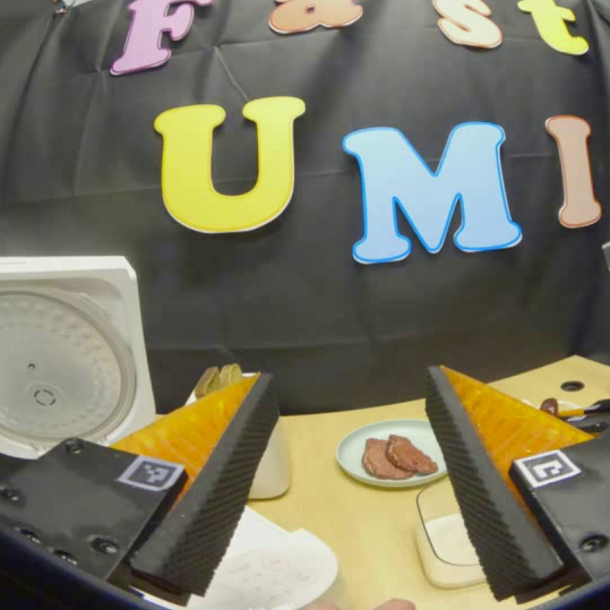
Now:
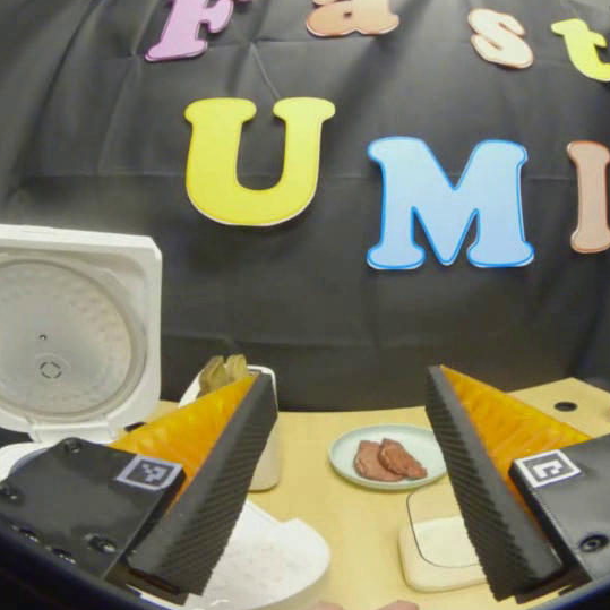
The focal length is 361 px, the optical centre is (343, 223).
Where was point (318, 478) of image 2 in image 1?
[327, 480]
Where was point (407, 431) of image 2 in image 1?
[414, 426]
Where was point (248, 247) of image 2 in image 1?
[232, 253]
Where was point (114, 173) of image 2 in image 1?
[90, 192]
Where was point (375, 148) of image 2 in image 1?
[349, 142]
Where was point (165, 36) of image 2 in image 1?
[128, 48]
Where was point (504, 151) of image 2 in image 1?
[481, 132]
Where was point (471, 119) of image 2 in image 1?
[445, 103]
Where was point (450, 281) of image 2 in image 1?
[440, 269]
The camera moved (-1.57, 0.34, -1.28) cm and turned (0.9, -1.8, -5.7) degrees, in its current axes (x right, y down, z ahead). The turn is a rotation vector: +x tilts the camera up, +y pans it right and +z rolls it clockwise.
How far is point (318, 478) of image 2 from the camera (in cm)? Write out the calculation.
Match in image 1: (327, 480)
Lens distortion: too large to triangulate
Depth ≈ 46.6 cm
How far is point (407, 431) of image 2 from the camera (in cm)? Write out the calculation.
Match in image 1: (414, 426)
Lens distortion: too large to triangulate
Depth ≈ 60.4 cm
